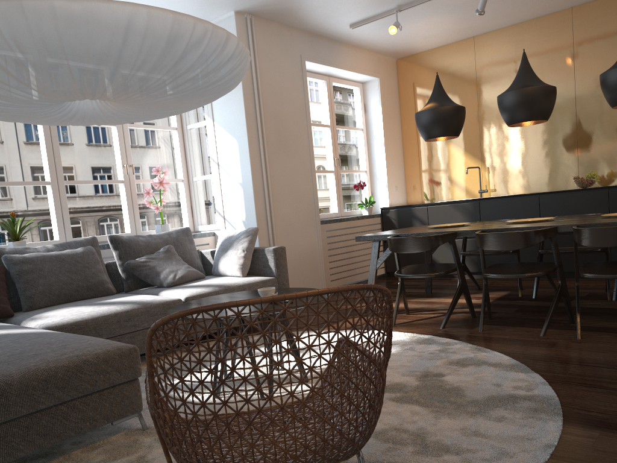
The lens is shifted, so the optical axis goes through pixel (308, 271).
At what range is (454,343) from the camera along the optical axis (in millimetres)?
3340

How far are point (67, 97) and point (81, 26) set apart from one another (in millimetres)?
448

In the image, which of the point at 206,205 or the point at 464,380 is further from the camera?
the point at 206,205

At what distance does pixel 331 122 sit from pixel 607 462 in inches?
205

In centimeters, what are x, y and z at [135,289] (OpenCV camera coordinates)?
(-139, 15, 430)

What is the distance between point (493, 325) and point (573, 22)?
12.6ft

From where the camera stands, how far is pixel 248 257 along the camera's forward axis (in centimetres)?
447

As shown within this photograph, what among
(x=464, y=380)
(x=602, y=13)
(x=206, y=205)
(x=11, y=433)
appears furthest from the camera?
(x=206, y=205)

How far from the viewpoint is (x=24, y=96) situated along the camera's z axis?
6.66ft

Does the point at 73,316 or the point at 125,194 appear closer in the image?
the point at 73,316

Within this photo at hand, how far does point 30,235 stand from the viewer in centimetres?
4853

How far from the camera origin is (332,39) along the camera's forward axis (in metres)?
5.92

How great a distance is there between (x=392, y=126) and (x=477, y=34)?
1.43m

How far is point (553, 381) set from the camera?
2.54m

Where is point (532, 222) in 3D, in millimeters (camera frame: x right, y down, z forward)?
(1653, -359, 3924)

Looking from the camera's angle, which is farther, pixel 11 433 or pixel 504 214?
pixel 504 214

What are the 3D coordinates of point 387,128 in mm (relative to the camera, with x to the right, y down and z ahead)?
(1007, -1836, 6823)

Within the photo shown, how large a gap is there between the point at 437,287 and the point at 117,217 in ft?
163

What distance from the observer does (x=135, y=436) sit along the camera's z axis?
2333mm

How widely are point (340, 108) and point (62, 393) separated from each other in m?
53.0

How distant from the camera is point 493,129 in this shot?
6.32m

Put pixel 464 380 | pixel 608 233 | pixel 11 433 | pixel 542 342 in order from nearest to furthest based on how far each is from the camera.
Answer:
1. pixel 11 433
2. pixel 464 380
3. pixel 608 233
4. pixel 542 342

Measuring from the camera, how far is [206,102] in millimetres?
2592
